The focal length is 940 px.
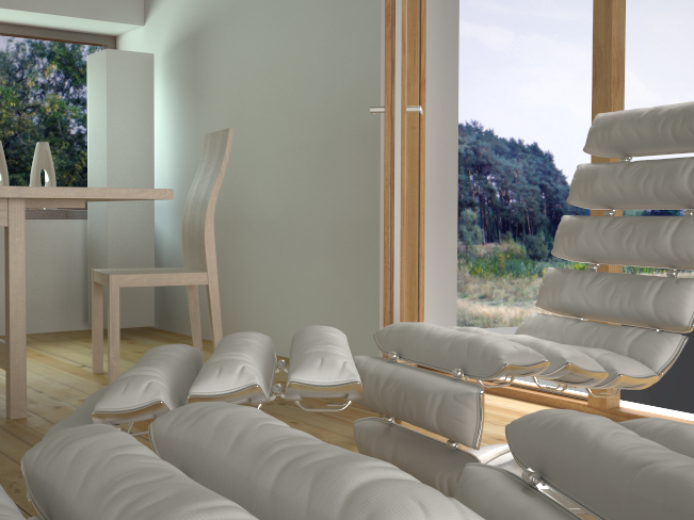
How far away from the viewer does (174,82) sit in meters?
5.24

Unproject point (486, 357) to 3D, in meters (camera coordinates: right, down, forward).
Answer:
(0.30, 0.21, 2.08)

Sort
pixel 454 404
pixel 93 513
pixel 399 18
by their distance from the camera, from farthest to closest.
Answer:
pixel 399 18, pixel 454 404, pixel 93 513

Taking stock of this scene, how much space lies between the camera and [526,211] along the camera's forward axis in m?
19.0

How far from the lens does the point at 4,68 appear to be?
5.46 m

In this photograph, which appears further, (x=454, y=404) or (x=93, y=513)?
(x=454, y=404)

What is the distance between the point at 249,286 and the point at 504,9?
15.2 m

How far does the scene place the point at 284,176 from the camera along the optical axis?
4403mm

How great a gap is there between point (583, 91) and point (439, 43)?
1616 cm

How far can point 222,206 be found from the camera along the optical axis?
4859 millimetres

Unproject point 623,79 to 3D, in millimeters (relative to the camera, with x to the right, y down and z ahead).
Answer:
(892, -586, 3111)

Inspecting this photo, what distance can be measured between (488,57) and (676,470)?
18087mm

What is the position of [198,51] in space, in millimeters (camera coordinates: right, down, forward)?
(-794, -1118, 5015)

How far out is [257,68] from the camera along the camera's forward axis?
4558mm

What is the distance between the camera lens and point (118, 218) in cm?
503

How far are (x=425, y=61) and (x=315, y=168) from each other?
2.26 ft

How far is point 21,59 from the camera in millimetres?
5514

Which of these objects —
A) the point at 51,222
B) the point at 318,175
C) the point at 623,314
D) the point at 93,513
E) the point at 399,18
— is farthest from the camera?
the point at 51,222

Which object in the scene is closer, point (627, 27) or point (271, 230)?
point (627, 27)

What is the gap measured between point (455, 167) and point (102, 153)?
2.01 meters

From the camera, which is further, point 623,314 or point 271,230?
point 271,230

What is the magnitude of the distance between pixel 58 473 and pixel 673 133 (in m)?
1.97

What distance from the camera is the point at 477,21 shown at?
1835 cm
